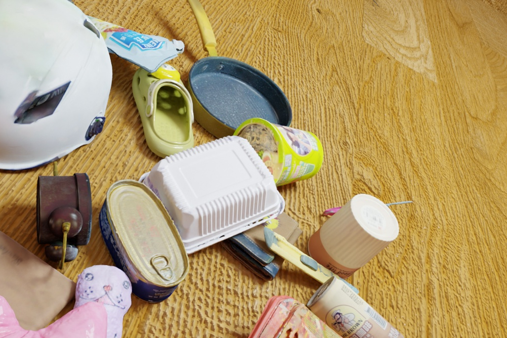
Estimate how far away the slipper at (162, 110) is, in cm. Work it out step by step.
Edges: (141, 68), (165, 157)
Actual size parallel to the image plane ≈ 14.1 cm
Size in the image = sqrt((165 - 141)^2 + (157 - 68)^2) = 92 px
Focal length ≈ 460 px
Distance from the camera = focal length * actual size / size in the image = 460 * 14.1 / 92 = 70.5 cm
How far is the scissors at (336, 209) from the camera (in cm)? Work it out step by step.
Edges: (322, 215), (411, 200)
Actual size parallel to the image plane ≈ 14.2 cm
Size in the image = sqrt((411 - 322)^2 + (215 - 200)^2) = 90 px
Distance from the camera = focal length * actual size / size in the image = 460 * 14.2 / 90 = 72.6 cm
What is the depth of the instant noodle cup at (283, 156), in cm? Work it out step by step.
Edges: (253, 117), (305, 179)
Actual size parallel to the image plane ≈ 12.6 cm
Size in the image = sqrt((305 - 253)^2 + (179 - 117)^2) = 81 px
Distance from the camera = focal length * actual size / size in the image = 460 * 12.6 / 81 = 71.6 cm
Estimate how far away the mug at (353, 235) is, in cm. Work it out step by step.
Edges: (321, 264), (387, 206)
Actual size parallel to the image plane ≈ 12.8 cm
Size in the image = sqrt((387 - 321)^2 + (264 - 206)^2) = 88 px
Distance from the camera = focal length * actual size / size in the image = 460 * 12.8 / 88 = 66.9 cm
